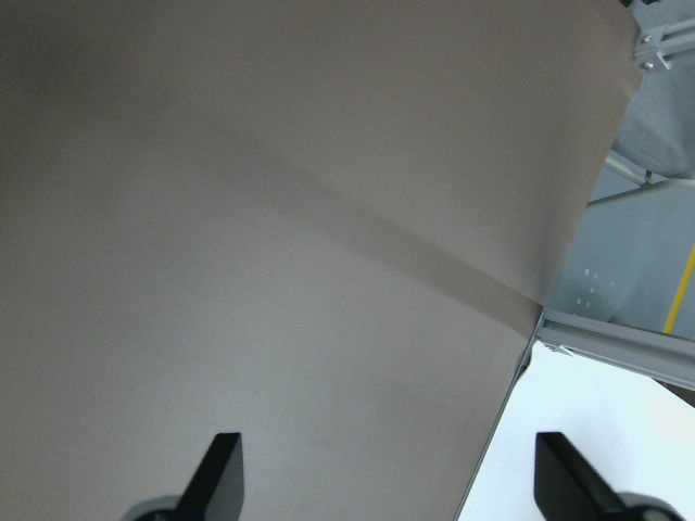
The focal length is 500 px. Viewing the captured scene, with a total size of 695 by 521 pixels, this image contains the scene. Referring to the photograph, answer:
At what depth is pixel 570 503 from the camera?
12.2 centimetres

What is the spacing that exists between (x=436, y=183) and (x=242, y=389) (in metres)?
0.23

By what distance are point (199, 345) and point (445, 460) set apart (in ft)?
0.80

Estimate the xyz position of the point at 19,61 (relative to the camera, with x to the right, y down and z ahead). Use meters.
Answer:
(-0.190, -0.114, 0.288)

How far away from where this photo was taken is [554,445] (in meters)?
0.13

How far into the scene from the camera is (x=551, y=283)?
19.52 inches

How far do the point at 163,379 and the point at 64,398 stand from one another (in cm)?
5.7

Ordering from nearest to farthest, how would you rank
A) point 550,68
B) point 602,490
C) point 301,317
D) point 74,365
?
point 602,490
point 74,365
point 301,317
point 550,68

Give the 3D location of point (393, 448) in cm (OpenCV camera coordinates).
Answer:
(3.7, 15.7, 41.5)

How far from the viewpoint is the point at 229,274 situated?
34.6cm

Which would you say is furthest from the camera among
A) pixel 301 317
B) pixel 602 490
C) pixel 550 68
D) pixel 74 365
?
pixel 550 68

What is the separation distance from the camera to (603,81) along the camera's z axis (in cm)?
52.6

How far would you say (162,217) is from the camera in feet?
1.06

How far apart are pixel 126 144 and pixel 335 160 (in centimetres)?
14.5

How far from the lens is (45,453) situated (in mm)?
296

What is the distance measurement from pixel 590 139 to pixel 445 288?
23.6cm

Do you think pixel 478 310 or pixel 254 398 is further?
pixel 478 310

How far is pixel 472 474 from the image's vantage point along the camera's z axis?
486 mm

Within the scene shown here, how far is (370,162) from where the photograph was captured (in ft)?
1.30

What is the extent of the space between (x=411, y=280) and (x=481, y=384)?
0.13 m

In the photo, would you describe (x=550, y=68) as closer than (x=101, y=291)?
No

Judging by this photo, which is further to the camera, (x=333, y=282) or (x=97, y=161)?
(x=333, y=282)

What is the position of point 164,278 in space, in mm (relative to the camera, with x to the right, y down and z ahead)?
(-120, 13, 326)
